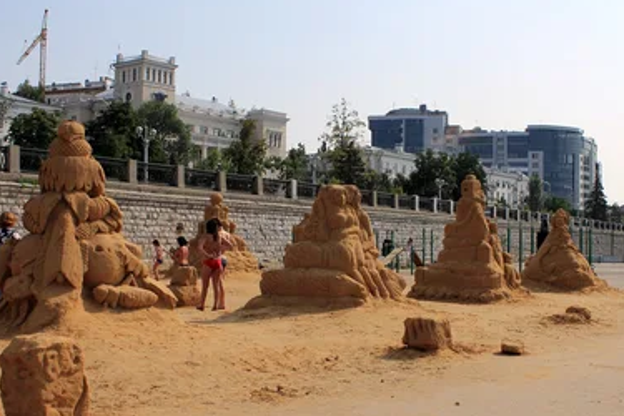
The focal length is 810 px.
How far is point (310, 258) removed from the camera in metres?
12.6

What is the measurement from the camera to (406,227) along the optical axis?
4030cm

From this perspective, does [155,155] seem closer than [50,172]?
No

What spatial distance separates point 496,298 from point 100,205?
8378 millimetres

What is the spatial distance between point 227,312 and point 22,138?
3547 centimetres

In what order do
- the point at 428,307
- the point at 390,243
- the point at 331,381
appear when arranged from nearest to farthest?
the point at 331,381, the point at 428,307, the point at 390,243

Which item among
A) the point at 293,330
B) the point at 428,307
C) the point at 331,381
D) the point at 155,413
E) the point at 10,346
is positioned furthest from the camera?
the point at 428,307

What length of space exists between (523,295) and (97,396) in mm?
10977

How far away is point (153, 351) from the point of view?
26.4ft

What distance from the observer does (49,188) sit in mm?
8977

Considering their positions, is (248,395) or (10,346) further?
(248,395)

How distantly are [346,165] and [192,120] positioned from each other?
3326 centimetres

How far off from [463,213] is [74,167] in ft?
28.8

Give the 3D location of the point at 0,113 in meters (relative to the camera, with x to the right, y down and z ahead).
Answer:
(-19.17, -5.78, 51.08)

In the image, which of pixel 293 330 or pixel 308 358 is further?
pixel 293 330

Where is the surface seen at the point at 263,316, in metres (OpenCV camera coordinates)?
(-0.68, 1.55, 11.53)

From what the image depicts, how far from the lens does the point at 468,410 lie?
6.55m

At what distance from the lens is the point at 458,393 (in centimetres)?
725

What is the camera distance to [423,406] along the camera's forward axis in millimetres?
6689

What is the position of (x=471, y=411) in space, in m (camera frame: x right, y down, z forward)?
(1.30, 1.65, 6.49)

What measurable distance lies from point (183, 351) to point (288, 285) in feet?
14.2

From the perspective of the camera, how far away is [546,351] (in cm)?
999

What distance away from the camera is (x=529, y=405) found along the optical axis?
22.1 ft
